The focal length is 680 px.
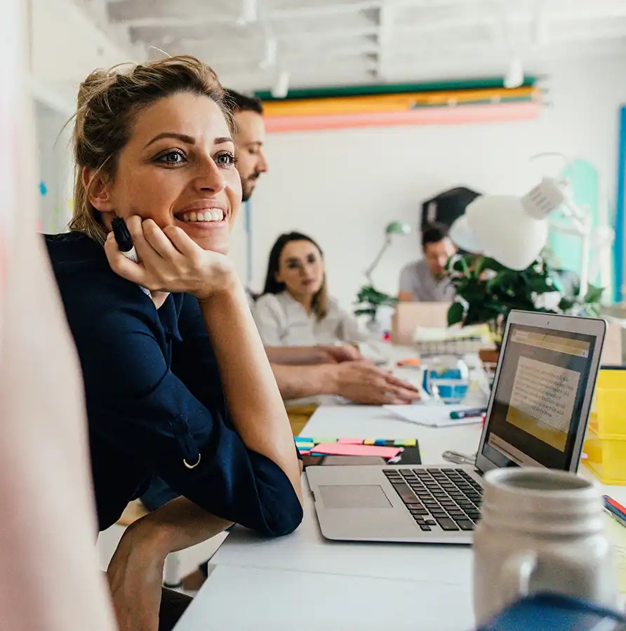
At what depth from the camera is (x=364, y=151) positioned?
21.9ft

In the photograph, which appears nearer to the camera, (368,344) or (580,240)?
(368,344)

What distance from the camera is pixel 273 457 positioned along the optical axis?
3.10ft

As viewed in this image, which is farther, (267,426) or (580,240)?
(580,240)

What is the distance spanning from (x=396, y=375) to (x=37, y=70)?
2.90m

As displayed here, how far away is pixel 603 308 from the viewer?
2.80 meters

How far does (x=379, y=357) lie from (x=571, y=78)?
15.1 feet

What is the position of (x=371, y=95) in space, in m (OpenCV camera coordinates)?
(0.56, -2.08, 6.47)

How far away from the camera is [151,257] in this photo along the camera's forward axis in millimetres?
993

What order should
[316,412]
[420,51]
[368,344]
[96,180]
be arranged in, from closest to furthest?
[96,180] < [316,412] < [368,344] < [420,51]

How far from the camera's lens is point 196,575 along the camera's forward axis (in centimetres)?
210

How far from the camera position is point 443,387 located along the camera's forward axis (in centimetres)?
188

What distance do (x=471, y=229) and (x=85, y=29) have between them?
12.5ft

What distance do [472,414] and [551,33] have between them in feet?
15.5

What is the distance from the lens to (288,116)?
659 centimetres

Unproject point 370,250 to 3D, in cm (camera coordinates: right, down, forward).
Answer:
(57, -64, 666)

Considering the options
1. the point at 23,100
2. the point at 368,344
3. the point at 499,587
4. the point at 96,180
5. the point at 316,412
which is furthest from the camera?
the point at 368,344

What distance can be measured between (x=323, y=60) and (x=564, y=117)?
7.53 feet

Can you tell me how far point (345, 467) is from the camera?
1157 mm

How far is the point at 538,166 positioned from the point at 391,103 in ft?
4.91

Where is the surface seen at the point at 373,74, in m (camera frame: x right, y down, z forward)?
(0.56, -2.26, 6.41)

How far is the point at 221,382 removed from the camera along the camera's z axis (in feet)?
3.43

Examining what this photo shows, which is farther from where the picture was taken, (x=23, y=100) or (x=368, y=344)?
(x=368, y=344)
